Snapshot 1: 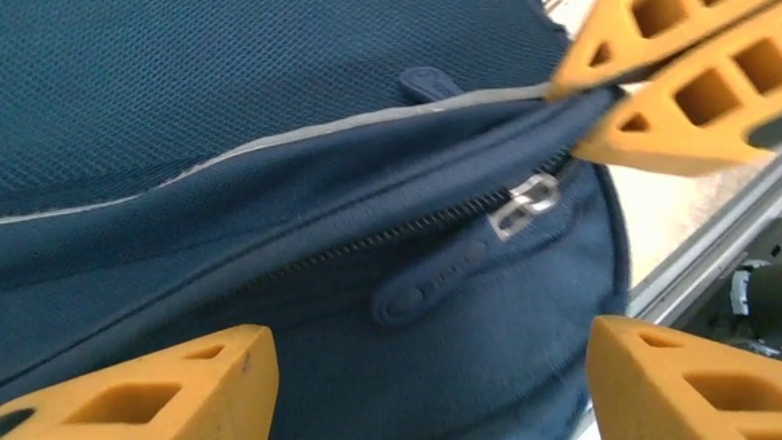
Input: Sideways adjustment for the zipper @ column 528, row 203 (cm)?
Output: 2.1cm right
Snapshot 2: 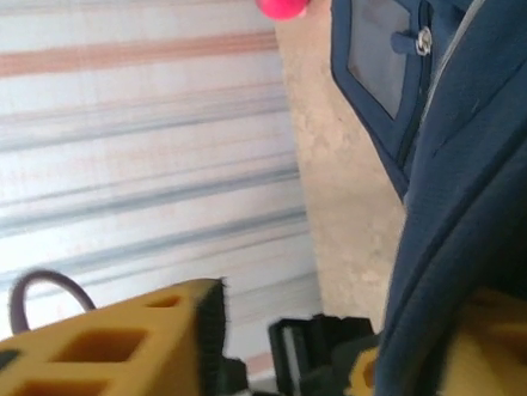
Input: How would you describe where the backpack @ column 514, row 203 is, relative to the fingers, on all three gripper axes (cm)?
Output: 2.3cm right / 3.8cm up / 1.9cm back
